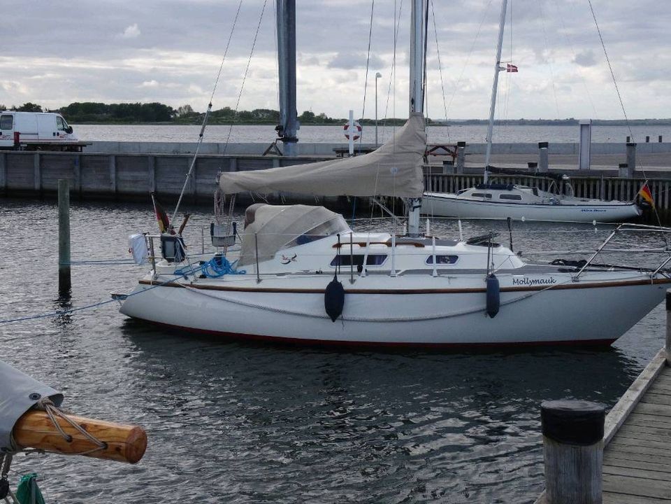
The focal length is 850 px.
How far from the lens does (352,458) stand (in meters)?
11.3

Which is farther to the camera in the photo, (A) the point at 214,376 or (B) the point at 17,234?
(B) the point at 17,234

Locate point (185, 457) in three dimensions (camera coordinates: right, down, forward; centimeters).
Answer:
(-200, 274, 1132)

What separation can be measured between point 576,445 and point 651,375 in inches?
203

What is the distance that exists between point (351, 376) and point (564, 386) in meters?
3.60

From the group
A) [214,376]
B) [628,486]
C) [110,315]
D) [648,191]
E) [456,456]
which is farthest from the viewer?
[648,191]

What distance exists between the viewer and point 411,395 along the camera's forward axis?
1371cm

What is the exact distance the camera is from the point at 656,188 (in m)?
33.4

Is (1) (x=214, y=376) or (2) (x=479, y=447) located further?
(1) (x=214, y=376)

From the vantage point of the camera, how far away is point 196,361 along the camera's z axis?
1562 centimetres

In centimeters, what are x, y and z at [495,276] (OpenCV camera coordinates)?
(288, 45, 1527)

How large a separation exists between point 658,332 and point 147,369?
10.2 metres

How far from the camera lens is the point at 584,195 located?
35.2m

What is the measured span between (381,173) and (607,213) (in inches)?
737

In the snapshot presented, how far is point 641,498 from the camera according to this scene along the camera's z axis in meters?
6.73

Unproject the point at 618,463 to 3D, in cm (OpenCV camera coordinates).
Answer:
(248, 186, 744)

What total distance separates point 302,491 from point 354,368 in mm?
4953

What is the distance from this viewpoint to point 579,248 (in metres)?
26.9

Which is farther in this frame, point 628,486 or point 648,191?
point 648,191

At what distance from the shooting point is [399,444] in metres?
11.7

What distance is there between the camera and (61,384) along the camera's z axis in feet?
47.0

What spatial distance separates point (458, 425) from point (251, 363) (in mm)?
4540

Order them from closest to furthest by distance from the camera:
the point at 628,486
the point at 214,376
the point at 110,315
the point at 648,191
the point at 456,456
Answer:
1. the point at 628,486
2. the point at 456,456
3. the point at 214,376
4. the point at 110,315
5. the point at 648,191
